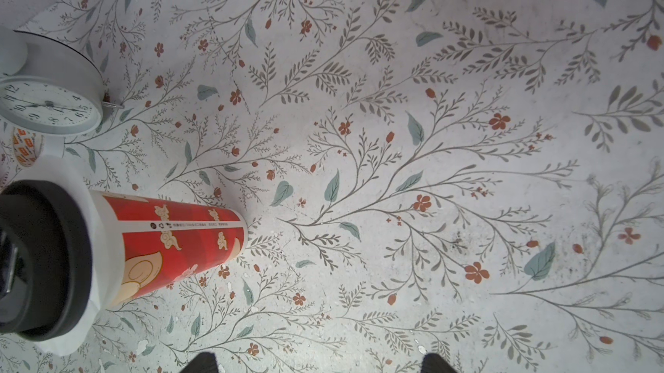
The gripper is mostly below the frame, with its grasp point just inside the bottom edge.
alignment offset from the gripper axis to the white round leak-proof paper at (70, 180):
14.8 centimeters left; 4.2 centimeters up
alignment offset from the gripper axis to the black round lid at (62, 253):
14.2 centimeters left; 1.1 centimeters up
measured fingertip distance to the red patterned milk tea cup at (177, 241):
16.3 centimeters
